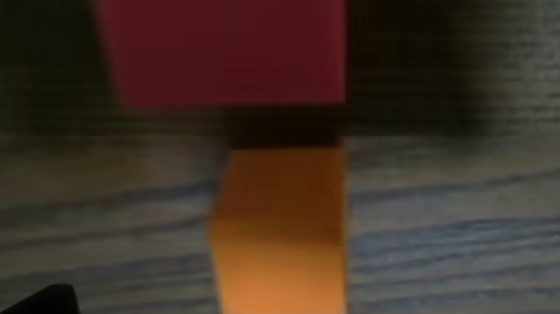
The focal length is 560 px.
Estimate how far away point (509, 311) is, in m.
0.145
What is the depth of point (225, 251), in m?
0.105
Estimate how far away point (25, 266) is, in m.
0.145
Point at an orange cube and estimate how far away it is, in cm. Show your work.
Position in the image: (279, 235)
Edge pixels: (210, 233), (344, 231)
Span in pixels = sqrt((344 - 210)^2 + (233 - 231)^2) = 134 px
Physical span: about 2.5 cm
Distance from the camera = focal length * physical span / span in pixels = 560 * 2.5 / 134 = 10.4 cm
